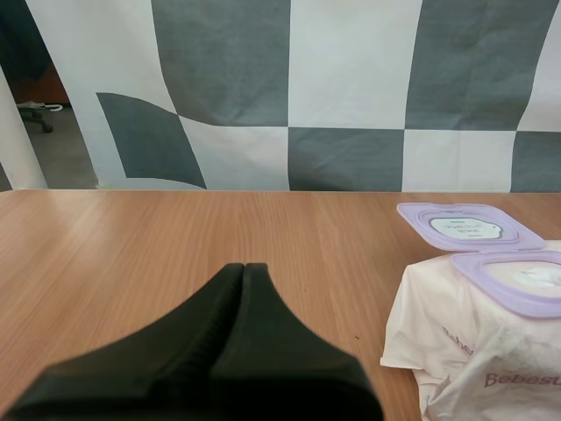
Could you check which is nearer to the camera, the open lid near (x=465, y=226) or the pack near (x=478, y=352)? the pack
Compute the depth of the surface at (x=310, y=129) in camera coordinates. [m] It's 0.446 meters away.
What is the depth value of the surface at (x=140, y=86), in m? It's 0.432 meters away.
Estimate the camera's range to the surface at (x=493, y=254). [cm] The depth is 23.6 centimeters.
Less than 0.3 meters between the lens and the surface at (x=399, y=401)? Yes.
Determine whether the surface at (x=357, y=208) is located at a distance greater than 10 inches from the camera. Yes.
